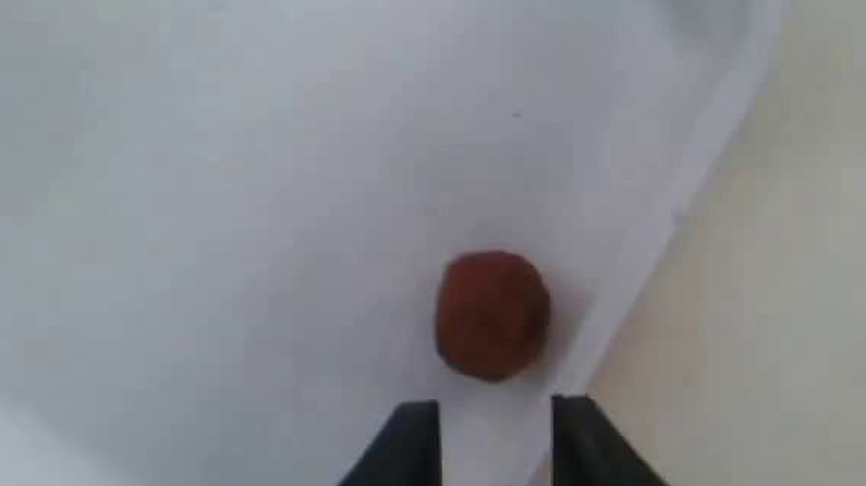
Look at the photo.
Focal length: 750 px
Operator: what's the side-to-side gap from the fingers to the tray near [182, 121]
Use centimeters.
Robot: left 6.9 centimetres
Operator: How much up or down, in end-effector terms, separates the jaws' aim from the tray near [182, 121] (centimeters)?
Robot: up 4.1 centimetres
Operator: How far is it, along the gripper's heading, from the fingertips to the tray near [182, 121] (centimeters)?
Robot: 6.6 centimetres
